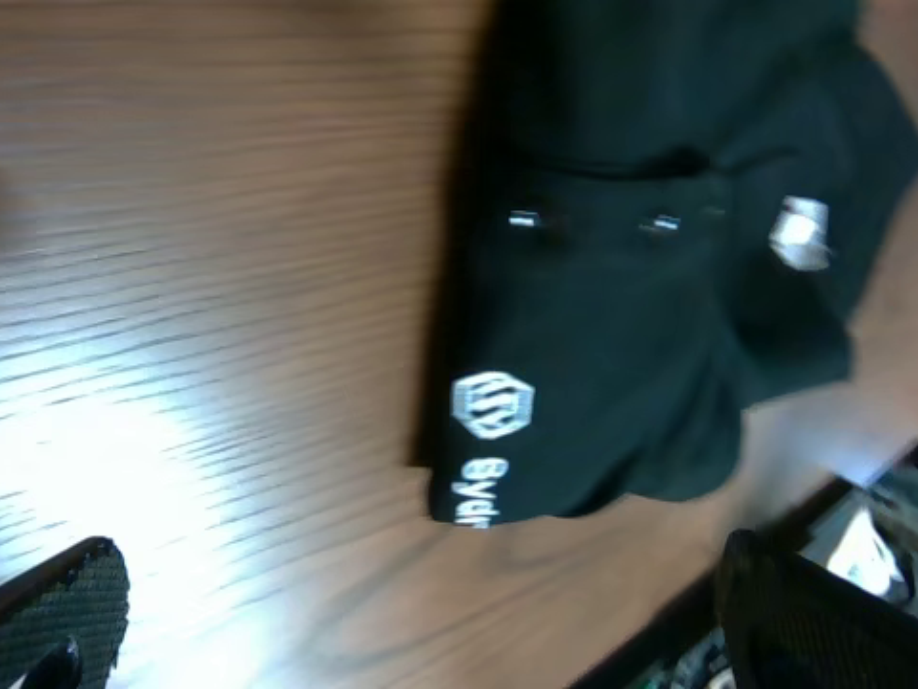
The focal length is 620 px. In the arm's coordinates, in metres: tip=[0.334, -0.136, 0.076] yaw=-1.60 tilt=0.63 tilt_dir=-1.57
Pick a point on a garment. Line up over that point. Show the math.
Garment: pixel (674, 115)
Where the gripper would land: (204, 356)
Error right in the picture ≈ 0.130 m
Error up in the picture ≈ 0.056 m
Picture right, in the arm's axes = (cos(yaw), sin(yaw)) = (cos(-1.60), sin(-1.60)) = (-0.029, -1.000)
Picture up, in the arm's axes = (-sin(yaw), cos(yaw)) = (1.000, -0.029)
Move = error right * picture right + error up * picture up = 0.130 * (-0.029, -1.000) + 0.056 * (1.000, -0.029) = (0.052, -0.132) m
New position = tip + move = (0.334, -0.136) + (0.052, -0.132) = (0.386, -0.268) m
Distance to move = sqrt(0.052^2 + (-0.132)^2) = 0.142 m
Lined up before moving (within 0.02 m)? 0.142 >= 0.02, so no
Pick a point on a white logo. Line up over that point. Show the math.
White logo: pixel (494, 399)
Where the gripper would land: (204, 356)
Error right in the picture ≈ 0.077 m
Error up in the picture ≈ -0.024 m
Picture right, in the arm's axes = (cos(yaw), sin(yaw)) = (cos(-1.60), sin(-1.60)) = (-0.029, -1.000)
Picture up, in the arm's axes = (-sin(yaw), cos(yaw)) = (1.000, -0.029)
Move = error right * picture right + error up * picture up = 0.077 * (-0.029, -1.000) + (-0.024) * (1.000, -0.029) = (-0.026, -0.076) m
New position = tip + move = (0.334, -0.136) + (-0.026, -0.076) = (0.308, -0.212) m
Distance to move = sqrt((-0.026)^2 + (-0.076)^2) = 0.080 m
Lined up before moving (within 0.02 m)? 0.080 >= 0.02, so no
